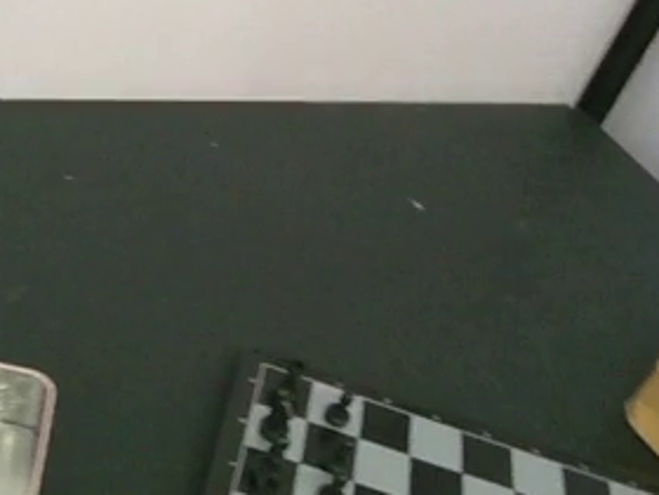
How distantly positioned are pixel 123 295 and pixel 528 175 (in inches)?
17.21

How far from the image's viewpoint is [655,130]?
102.0cm

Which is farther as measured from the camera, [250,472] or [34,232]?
[34,232]

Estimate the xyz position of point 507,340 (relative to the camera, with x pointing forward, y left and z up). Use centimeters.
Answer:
(68.3, -12.5, -6.6)

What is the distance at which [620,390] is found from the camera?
68.4 cm

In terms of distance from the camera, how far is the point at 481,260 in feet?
2.456

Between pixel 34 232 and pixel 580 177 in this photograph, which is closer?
pixel 34 232

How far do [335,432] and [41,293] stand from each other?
0.200m

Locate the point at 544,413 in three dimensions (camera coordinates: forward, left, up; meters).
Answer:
(0.638, -0.141, -0.110)

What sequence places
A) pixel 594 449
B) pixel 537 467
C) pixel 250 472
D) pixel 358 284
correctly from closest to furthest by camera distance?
pixel 250 472, pixel 537 467, pixel 594 449, pixel 358 284

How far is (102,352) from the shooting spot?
54.8 centimetres

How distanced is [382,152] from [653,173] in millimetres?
362

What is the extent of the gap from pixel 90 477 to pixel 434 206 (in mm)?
399

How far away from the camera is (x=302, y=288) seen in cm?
65.0

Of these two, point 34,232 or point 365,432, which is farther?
point 34,232

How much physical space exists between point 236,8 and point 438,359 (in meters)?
0.353

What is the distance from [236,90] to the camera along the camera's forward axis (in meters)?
0.853

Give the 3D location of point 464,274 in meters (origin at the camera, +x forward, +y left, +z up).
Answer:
(0.725, -0.102, -0.020)

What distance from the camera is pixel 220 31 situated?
798 millimetres

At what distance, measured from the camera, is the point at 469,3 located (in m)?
0.907

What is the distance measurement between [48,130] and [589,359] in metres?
0.438

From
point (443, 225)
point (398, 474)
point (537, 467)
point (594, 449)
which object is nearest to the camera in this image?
point (398, 474)

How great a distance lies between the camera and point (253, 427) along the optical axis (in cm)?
52.3
